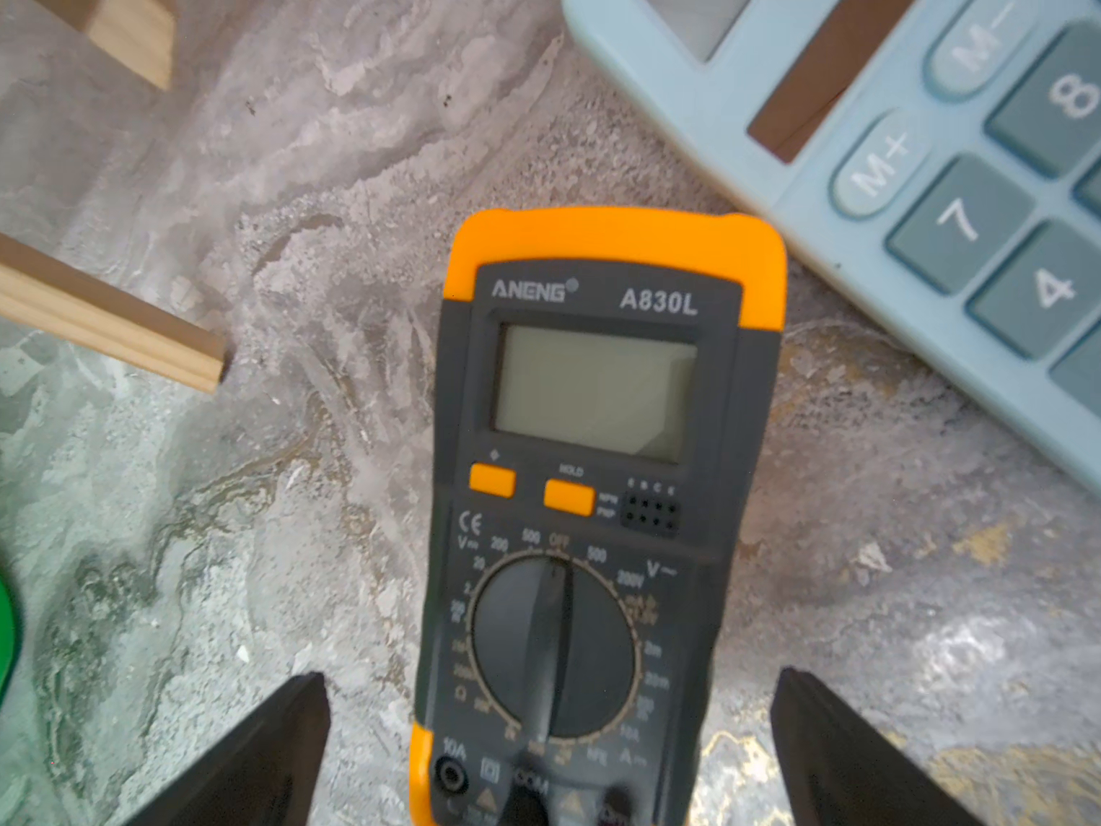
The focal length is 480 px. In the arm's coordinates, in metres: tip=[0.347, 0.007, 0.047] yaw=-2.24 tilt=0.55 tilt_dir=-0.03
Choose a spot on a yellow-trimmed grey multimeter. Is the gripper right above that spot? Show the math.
Yellow-trimmed grey multimeter: at (613, 323)
Where the gripper would land: (566, 687)
Offset right in the image ≈ 0.008 m
Offset up in the image ≈ 0.070 m
Image right, in the arm's axes = (cos(yaw), sin(yaw)) = (cos(-2.24), sin(-2.24)) = (-0.620, -0.784)
Image up, in the arm's axes = (-sin(yaw), cos(yaw)) = (0.784, -0.620)
Move = offset right · image right + offset up · image up = 0.008 · (-0.620, -0.784) + 0.070 · (0.784, -0.620) = (0.050, -0.050) m
Target = tip + move = (0.347, 0.007) + (0.050, -0.050) = (0.397, -0.043) m
Distance to move = √(0.050² + (-0.050)²) = 0.071 m
Lined up (within 0.02 m)? 0.071 ≥ 0.02, so no
